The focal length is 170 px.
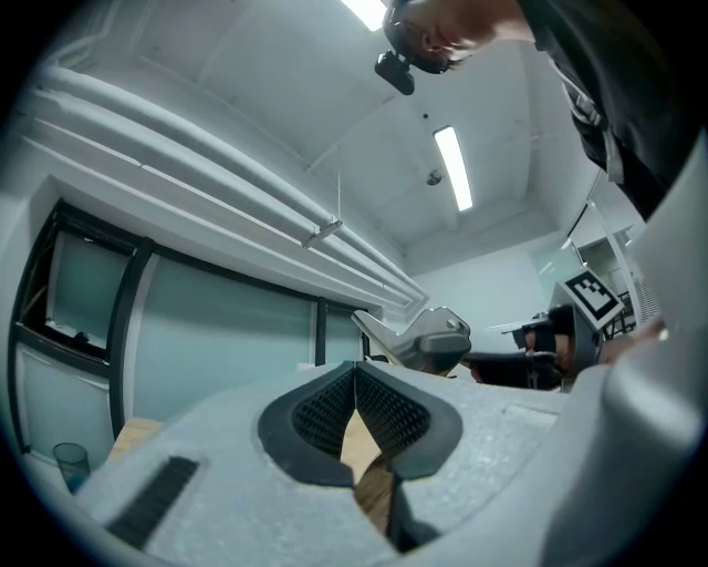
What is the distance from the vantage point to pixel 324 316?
1836 millimetres

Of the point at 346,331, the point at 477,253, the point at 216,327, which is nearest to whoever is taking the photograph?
the point at 216,327

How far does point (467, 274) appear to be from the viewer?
2.71 metres

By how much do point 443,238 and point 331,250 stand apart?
2.78 metres

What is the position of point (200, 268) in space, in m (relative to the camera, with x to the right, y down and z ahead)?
(-1.182, -0.098, 1.013)

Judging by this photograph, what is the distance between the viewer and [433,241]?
3.30 meters

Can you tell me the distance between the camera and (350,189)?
2.31 m

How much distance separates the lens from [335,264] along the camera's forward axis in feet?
5.49

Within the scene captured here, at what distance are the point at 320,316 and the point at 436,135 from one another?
215.5 centimetres

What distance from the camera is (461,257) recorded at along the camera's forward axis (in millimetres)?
2857

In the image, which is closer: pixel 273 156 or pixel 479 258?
pixel 273 156

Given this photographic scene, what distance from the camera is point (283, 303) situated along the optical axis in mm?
1577

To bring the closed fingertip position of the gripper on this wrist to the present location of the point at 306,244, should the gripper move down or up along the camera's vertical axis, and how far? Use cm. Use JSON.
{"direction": "up", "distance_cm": 34.2}

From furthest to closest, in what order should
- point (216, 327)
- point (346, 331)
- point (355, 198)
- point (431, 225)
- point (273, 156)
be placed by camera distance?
point (431, 225)
point (355, 198)
point (346, 331)
point (273, 156)
point (216, 327)

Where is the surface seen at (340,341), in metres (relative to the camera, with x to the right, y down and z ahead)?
(-0.189, 0.762, 2.035)

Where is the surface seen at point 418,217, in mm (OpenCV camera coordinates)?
(1184, -1191, 2900)

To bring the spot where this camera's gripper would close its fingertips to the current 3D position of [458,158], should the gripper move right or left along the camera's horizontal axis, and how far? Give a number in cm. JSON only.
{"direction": "right", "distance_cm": 105.7}

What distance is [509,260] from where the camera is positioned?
230.0 cm

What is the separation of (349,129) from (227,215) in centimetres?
146.6

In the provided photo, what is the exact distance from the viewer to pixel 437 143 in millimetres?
1220

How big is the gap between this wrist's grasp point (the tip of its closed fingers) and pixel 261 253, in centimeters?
130.6

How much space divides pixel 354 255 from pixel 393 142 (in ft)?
5.01

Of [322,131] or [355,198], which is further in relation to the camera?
[355,198]

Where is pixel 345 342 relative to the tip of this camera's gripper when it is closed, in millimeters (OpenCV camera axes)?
(-132, 750, 1997)

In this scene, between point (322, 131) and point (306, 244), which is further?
point (322, 131)

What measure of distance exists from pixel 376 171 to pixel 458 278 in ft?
7.52

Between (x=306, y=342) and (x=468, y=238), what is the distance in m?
3.33
